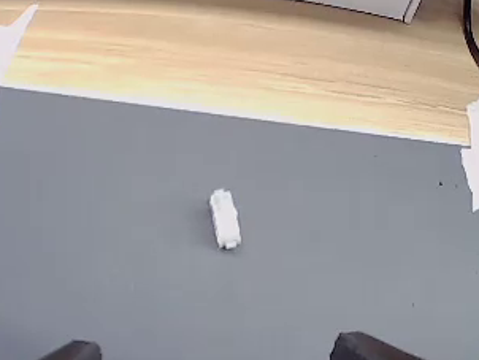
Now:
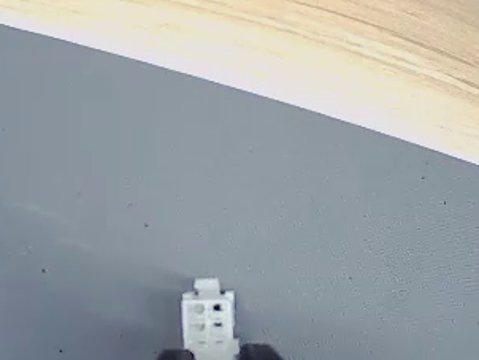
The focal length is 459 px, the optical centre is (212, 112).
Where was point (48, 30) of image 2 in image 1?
[113, 98]
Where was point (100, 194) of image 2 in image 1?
[161, 171]
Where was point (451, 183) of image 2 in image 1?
[331, 141]
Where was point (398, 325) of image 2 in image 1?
[319, 211]
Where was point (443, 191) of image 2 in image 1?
[327, 145]
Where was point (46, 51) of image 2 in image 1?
[116, 109]
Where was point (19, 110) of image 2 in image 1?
[107, 140]
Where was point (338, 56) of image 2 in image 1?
[262, 92]
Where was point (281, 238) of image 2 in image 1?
[249, 175]
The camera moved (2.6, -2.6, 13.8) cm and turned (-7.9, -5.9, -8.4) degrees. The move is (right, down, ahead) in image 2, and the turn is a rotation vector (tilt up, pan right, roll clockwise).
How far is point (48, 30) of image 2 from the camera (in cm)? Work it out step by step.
Same point in image 1: (113, 98)
Lens distortion: too large to triangulate
Estimated depth ≈ 13.6 cm
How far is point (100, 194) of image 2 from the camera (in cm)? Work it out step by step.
Same point in image 1: (161, 171)
Lens distortion: too large to triangulate
Estimated depth ≈ 11.6 cm
